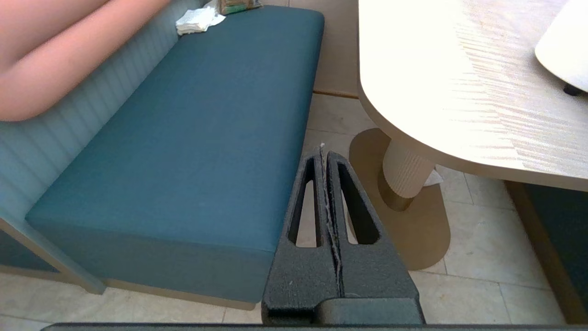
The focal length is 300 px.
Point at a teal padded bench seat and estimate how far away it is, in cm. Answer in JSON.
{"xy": [193, 128], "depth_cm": 78.1}
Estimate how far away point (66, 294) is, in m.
0.957
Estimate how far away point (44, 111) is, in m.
0.574
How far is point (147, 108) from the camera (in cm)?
83.0
